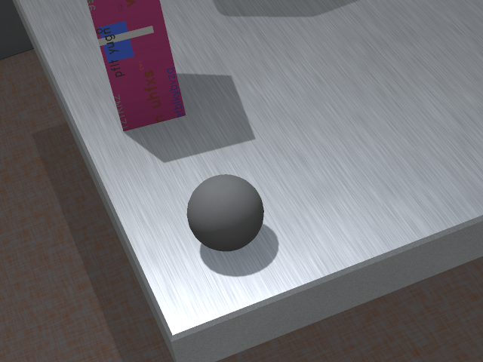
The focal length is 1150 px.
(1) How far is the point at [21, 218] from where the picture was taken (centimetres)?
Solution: approximately 192.8 cm
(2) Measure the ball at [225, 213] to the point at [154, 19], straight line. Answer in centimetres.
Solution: approximately 13.5 cm
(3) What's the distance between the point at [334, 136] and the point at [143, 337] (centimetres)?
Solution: approximately 107.7 cm
